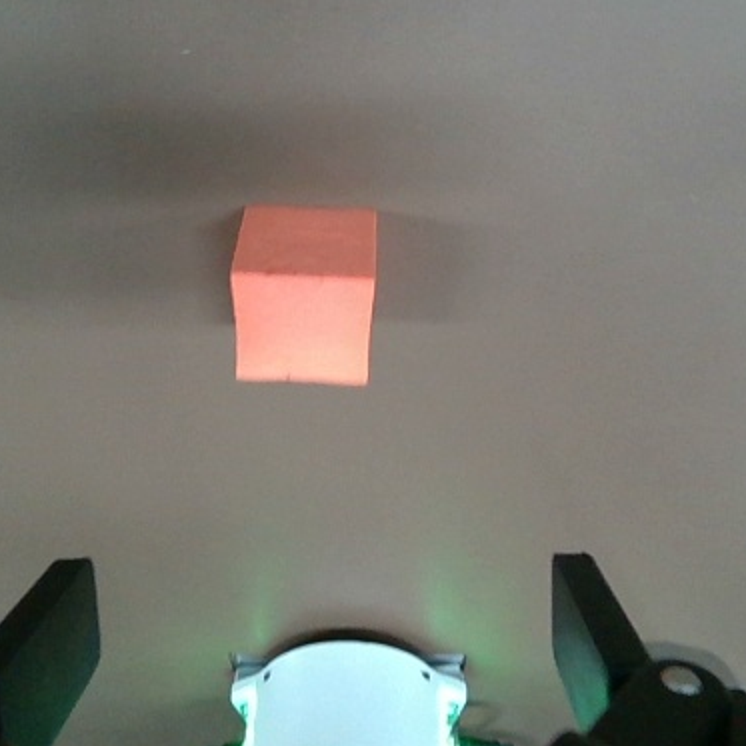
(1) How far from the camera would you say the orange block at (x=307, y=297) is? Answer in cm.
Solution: 33.1 cm.
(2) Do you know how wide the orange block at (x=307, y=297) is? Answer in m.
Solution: 0.061 m.
